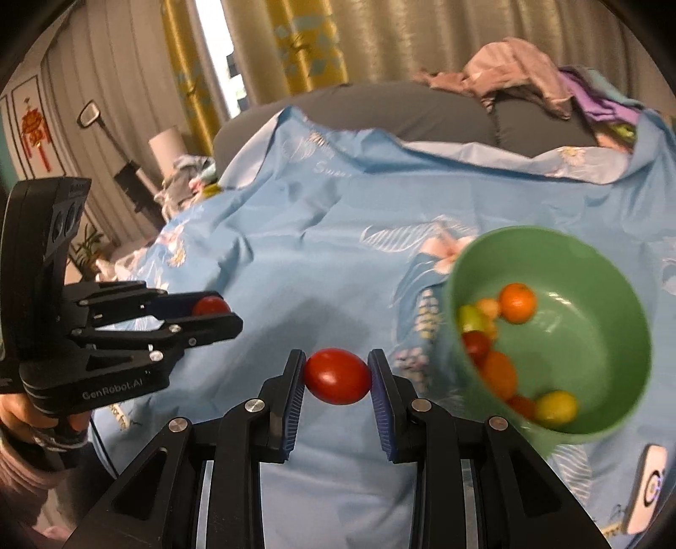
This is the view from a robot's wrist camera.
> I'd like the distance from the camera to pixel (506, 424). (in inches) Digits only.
2.4
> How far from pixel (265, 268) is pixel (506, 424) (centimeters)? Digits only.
34.5
